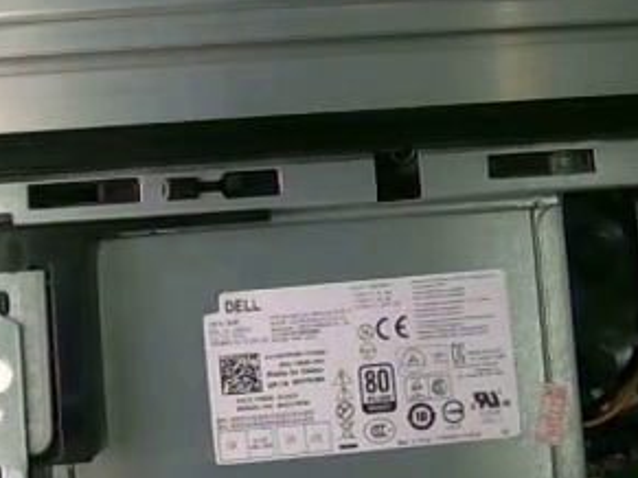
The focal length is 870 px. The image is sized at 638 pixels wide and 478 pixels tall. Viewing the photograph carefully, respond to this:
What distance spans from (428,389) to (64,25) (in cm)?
24.0

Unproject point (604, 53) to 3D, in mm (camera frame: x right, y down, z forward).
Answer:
(125, -82, 406)

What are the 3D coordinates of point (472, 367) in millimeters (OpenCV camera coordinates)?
(38, 32, 223)

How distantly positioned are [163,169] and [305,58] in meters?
0.192

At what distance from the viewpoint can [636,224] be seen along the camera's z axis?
236mm

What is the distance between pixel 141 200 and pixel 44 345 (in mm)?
41

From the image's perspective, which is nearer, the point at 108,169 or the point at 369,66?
the point at 108,169

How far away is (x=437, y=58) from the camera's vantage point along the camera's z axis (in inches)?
15.49

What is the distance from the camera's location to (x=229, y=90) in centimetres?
37.7

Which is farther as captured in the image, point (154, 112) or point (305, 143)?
point (154, 112)

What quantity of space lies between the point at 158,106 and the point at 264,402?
0.635 feet

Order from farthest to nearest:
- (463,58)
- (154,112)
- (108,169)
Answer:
1. (463,58)
2. (154,112)
3. (108,169)

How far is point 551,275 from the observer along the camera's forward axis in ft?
0.749

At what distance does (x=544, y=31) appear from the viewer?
0.402m

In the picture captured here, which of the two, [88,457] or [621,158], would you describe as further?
[621,158]

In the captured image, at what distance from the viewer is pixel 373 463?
0.714ft

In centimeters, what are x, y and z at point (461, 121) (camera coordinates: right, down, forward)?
(3.4, -2.8, 21.7)

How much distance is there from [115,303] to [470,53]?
0.787 ft

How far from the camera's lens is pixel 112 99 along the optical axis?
369mm

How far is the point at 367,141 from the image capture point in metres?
0.213

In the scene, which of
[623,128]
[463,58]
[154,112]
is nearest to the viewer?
[623,128]

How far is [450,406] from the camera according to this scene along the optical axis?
0.222m
